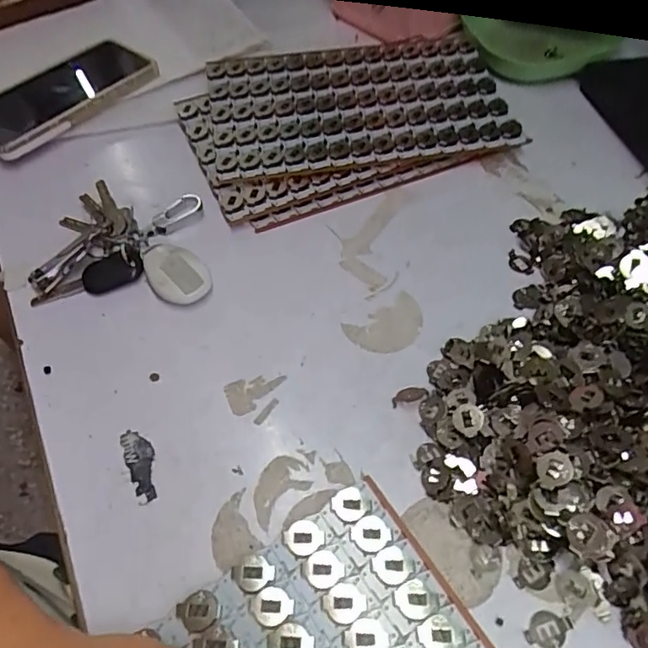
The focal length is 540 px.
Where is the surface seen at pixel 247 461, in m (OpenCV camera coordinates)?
(-0.044, 0.079, 0.306)

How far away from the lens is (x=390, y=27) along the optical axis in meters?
0.477

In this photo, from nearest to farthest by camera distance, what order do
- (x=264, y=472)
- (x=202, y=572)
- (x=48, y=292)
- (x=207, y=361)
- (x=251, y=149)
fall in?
(x=202, y=572) < (x=264, y=472) < (x=207, y=361) < (x=48, y=292) < (x=251, y=149)

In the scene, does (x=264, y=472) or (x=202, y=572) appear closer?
(x=202, y=572)

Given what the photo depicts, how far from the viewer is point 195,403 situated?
327mm

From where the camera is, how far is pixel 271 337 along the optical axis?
0.350 meters

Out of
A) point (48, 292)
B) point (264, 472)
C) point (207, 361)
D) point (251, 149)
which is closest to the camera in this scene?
point (264, 472)

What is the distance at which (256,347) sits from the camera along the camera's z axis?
0.347m

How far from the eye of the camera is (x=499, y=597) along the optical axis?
10.38 inches

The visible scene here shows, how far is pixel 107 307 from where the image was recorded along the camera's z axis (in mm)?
372

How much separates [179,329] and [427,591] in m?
0.216

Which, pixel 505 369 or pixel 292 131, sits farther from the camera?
pixel 292 131

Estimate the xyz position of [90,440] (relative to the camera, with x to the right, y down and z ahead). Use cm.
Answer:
(-13.8, 6.9, 31.8)

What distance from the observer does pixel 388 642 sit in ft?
0.822

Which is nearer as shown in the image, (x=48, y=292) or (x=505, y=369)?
(x=505, y=369)

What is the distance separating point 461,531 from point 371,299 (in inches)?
6.18

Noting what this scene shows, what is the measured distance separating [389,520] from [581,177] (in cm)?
31.4

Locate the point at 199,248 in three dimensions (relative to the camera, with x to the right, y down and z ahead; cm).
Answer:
(-8.9, -5.4, 38.4)

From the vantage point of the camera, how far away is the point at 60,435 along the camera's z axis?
319 millimetres

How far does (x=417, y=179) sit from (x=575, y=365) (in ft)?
0.653

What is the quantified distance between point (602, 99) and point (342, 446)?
38.1 cm

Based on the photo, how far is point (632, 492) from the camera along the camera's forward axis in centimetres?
26.6

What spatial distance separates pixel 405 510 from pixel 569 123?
359 millimetres
